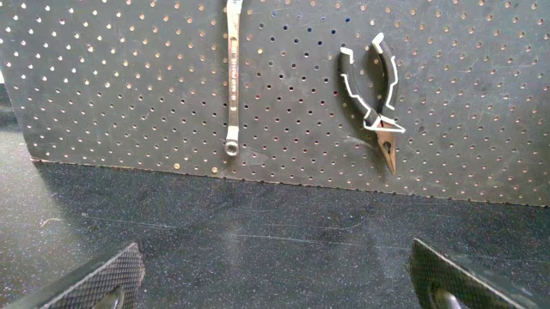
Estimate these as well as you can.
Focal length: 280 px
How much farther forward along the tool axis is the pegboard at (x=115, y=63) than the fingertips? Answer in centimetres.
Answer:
Approximately 25.5cm.
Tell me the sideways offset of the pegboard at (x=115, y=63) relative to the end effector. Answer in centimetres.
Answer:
Left 19.6cm.
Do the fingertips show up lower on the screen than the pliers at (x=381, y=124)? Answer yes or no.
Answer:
Yes.
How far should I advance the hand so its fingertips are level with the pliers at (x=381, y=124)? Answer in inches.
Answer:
Approximately 9.6in.
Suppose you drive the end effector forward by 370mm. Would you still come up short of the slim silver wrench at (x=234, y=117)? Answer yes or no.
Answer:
No.
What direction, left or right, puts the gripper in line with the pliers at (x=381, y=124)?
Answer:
Right.
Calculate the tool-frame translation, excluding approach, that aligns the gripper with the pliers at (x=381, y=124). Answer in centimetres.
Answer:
Right 11.5cm and down 3.8cm.
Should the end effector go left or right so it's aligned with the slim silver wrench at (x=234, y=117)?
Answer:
Left.
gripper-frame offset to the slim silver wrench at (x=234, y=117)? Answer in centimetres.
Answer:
Left 5.9cm, down 3.6cm and forward 25.1cm.
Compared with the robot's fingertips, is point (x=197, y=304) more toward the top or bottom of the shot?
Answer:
Bottom.
